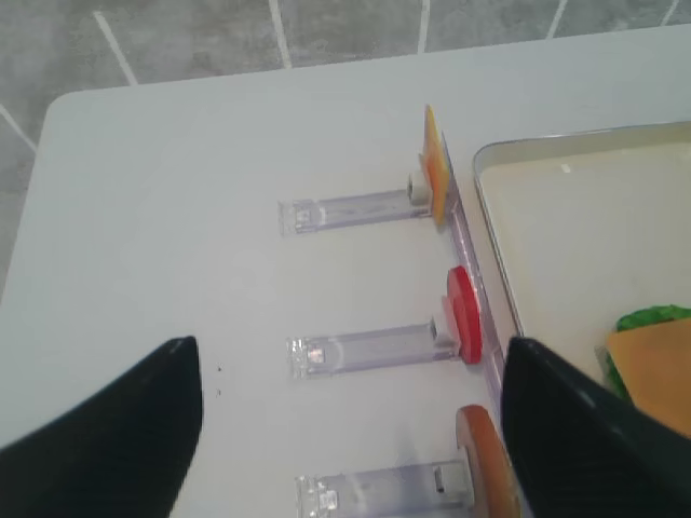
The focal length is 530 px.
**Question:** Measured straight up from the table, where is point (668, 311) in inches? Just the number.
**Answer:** 0.7

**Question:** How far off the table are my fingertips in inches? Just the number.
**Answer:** 13.2

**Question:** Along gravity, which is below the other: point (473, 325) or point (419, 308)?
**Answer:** point (419, 308)

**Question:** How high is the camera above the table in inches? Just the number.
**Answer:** 17.8

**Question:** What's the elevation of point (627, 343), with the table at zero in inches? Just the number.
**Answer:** 1.6

